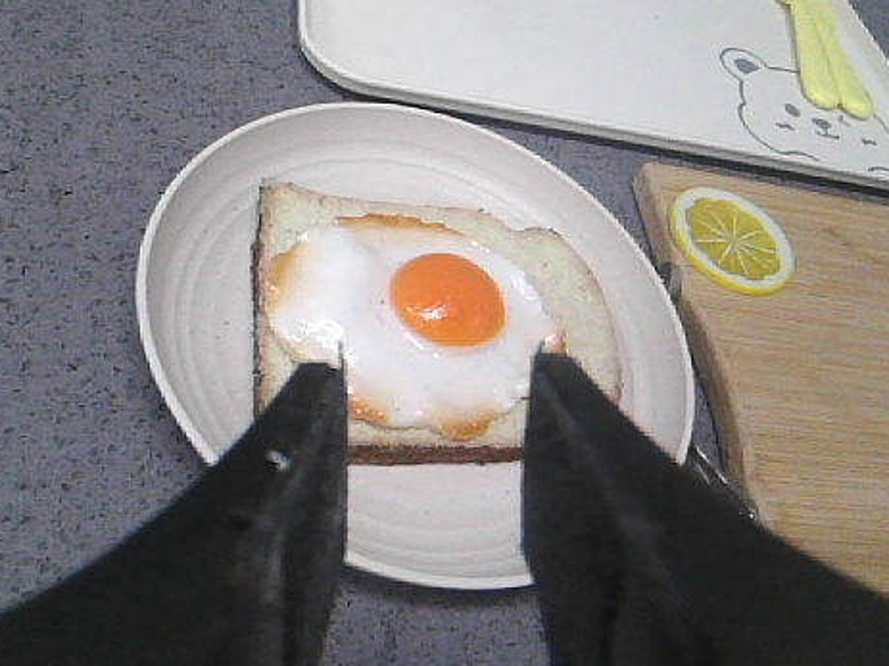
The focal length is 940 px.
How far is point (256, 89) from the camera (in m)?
0.409
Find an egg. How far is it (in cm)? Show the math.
Location: (434, 323)
Edges: (315, 229), (509, 410)
Span in pixels = √((509 − 315)² + (410 − 229)²) = 265 px
Actual span ≈ 9.1 cm
Depth = focal length × actual span ÷ span in pixels = 940 × 9.1 ÷ 265 = 32.3 cm
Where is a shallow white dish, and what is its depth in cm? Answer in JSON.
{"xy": [425, 524], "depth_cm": 29.5}
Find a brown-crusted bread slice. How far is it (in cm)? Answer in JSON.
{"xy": [288, 208], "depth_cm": 34.0}
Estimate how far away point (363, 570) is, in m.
0.265
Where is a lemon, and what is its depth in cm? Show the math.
Location: (724, 233)
Edges: (675, 203), (788, 278)
Span in pixels = √((788 − 675)² + (278 − 203)²) = 136 px
Actual span ≈ 5.7 cm
Depth = focal length × actual span ÷ span in pixels = 940 × 5.7 ÷ 136 = 39.4 cm
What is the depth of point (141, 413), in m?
0.292
